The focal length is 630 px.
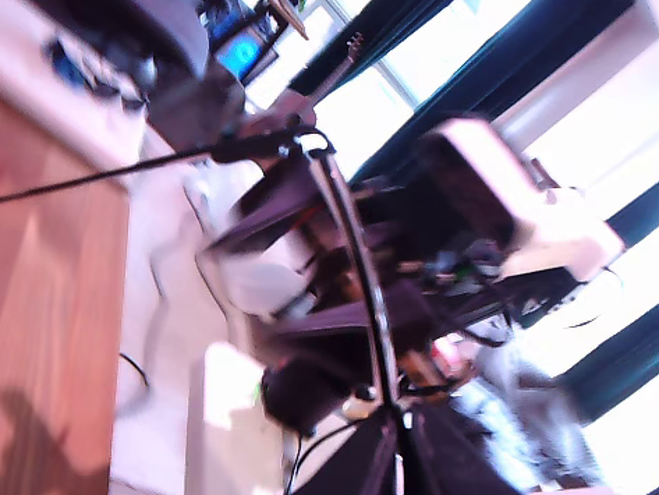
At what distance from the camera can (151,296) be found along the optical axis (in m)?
2.031

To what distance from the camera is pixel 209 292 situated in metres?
2.335

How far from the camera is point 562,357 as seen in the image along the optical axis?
3631mm

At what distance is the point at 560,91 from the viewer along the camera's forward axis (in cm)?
371.2

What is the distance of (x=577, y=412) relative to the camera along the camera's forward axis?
3.484 m

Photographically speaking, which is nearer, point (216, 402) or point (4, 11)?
point (216, 402)

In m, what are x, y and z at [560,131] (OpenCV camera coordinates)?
(1.381, -0.692, 3.716)

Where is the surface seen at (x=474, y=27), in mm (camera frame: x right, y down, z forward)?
(858, -1297, 3750)

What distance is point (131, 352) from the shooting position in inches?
69.75

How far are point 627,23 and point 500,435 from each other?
2534mm

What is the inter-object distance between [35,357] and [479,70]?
3.660 m

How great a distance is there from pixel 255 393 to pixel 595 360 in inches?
134.70

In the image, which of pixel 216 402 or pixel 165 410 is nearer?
pixel 216 402

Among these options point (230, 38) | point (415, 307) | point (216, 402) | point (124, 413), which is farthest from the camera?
point (230, 38)

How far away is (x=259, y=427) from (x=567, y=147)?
358.8 cm

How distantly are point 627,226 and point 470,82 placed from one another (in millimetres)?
1255

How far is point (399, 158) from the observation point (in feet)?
13.061

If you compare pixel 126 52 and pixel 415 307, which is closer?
pixel 415 307

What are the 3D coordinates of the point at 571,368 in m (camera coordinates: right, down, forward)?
(1.428, 0.713, 3.587)

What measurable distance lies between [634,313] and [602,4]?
176.1 cm

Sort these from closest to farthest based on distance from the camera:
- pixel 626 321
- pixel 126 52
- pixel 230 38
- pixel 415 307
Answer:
pixel 415 307, pixel 126 52, pixel 230 38, pixel 626 321

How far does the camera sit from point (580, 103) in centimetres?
366.4

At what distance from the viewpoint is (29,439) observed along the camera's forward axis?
14.43 inches
